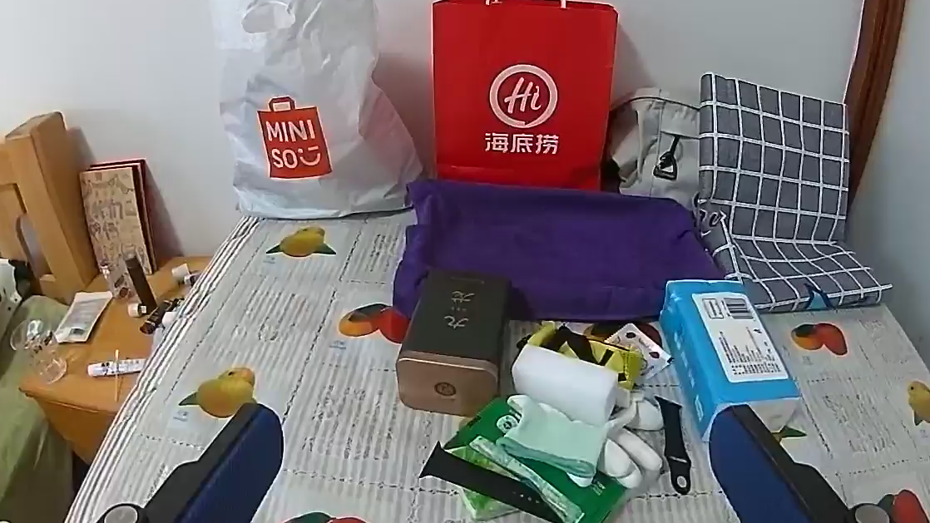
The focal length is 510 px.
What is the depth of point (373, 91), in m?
0.571
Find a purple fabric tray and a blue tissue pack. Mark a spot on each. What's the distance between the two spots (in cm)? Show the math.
Purple fabric tray: at (596, 257), depth ≈ 61.1 cm
Blue tissue pack: at (724, 354), depth ≈ 41.1 cm
Offset across the image ≈ 11.8 cm
Depth offset = 61.1 − 41.1 = 20.0 cm
Distance = √(offset across the image² + depth offset²) = √(11.8² + 20.0²) = 23.2 cm
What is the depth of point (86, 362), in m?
0.614
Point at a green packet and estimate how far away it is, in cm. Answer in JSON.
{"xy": [581, 508], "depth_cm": 32.9}
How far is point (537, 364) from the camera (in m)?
0.396
